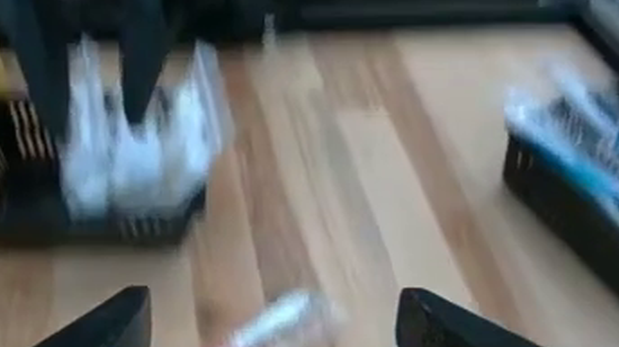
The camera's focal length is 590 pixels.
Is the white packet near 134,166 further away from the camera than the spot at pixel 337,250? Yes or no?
no
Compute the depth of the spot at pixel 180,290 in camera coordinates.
I'd estimate 35.7 cm.
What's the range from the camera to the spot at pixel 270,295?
About 36.5 cm.
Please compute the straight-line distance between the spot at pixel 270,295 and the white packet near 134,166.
Around 11.7 cm, point to point.
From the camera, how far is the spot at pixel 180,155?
Maybe 34.6 cm.
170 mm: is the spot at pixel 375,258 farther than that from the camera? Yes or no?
yes
